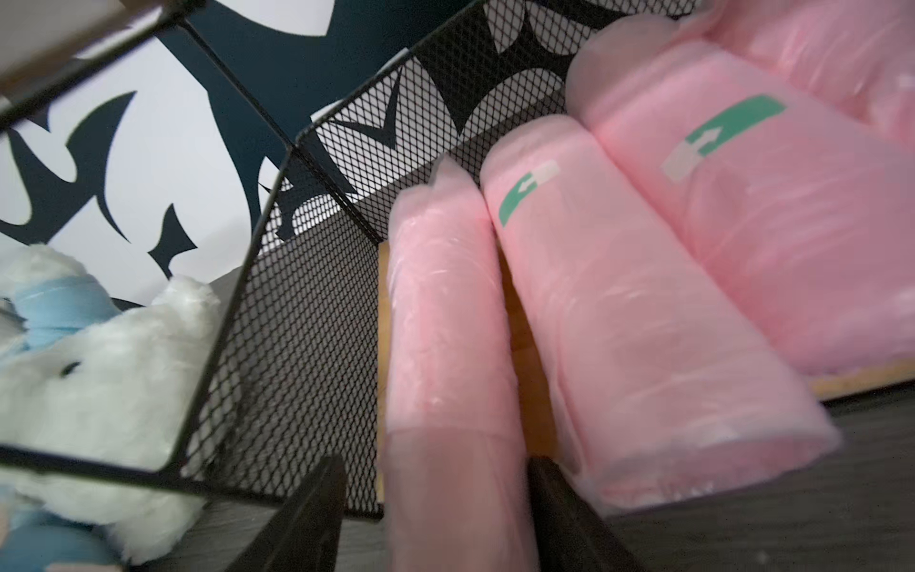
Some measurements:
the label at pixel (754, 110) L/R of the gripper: right
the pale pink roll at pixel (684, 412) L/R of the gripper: right
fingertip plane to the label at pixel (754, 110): 0.039 m
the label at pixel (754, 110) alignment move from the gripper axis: right by 0.087 m, then up by 0.089 m
